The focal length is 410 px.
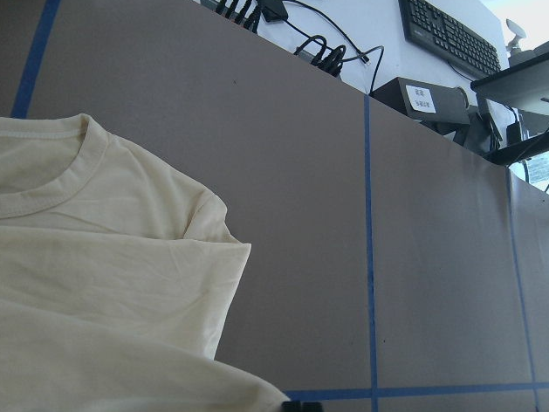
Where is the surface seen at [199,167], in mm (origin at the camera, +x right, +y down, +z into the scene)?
(-74, -38, 401)

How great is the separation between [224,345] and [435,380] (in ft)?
1.055

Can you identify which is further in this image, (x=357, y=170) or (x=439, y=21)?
(x=439, y=21)

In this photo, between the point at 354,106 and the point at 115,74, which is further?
the point at 354,106

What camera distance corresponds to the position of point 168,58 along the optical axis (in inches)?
16.16

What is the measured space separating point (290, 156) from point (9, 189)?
283mm

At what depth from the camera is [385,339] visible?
495 millimetres

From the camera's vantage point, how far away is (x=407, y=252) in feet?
1.850

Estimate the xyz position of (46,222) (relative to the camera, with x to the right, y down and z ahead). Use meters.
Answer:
(-0.173, 0.012, 0.308)

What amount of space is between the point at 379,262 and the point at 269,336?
196 mm

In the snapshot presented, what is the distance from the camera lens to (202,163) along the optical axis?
404 mm

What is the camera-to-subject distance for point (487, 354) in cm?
62.0

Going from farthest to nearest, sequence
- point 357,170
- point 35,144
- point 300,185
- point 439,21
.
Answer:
1. point 439,21
2. point 357,170
3. point 300,185
4. point 35,144

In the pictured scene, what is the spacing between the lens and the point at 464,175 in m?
0.717

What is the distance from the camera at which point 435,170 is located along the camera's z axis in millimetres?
664

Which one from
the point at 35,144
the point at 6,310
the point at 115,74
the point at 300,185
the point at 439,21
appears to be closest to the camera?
the point at 6,310

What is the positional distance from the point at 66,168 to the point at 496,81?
2.349ft

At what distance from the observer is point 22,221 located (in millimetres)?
299

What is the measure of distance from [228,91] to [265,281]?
0.688 ft

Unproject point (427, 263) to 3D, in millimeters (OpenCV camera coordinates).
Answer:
(220, 82, 586)

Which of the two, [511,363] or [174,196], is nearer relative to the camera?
[174,196]

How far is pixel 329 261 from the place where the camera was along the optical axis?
47.2 cm

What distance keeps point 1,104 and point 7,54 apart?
44mm
